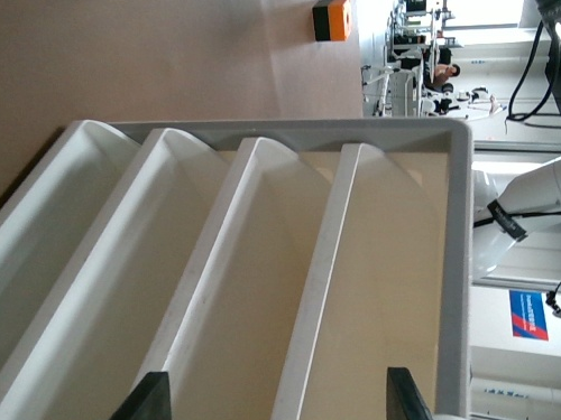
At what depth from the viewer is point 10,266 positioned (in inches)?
11.06

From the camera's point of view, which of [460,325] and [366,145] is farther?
[366,145]

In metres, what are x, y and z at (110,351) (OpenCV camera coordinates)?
(-0.097, 0.081, 0.251)

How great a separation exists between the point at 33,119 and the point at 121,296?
0.475ft

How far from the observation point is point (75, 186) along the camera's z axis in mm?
324

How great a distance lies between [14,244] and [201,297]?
0.137 metres

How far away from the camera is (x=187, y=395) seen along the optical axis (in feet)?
0.704

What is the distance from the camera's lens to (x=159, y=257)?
0.292 meters

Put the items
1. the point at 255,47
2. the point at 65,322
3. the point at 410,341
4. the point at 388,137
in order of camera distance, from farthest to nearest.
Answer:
the point at 255,47 > the point at 388,137 > the point at 65,322 > the point at 410,341

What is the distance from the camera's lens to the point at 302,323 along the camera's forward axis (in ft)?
0.666

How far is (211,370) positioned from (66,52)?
26.1 centimetres

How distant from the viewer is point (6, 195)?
29.5cm

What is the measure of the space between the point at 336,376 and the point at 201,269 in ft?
0.296

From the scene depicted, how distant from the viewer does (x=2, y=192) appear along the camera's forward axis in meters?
0.294

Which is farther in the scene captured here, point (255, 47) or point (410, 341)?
point (255, 47)

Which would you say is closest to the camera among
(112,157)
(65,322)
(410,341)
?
(410,341)

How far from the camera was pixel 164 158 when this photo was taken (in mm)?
309

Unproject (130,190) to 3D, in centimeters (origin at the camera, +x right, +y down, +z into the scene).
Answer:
(-9.4, -1.2, 28.0)

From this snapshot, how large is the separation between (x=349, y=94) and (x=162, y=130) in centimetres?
105.0

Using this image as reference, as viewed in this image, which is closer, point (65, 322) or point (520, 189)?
point (65, 322)

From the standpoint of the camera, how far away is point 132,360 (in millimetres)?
255

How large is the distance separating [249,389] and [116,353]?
0.085m

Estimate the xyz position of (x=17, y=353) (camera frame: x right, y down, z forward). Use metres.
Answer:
(-0.130, 0.071, 0.221)
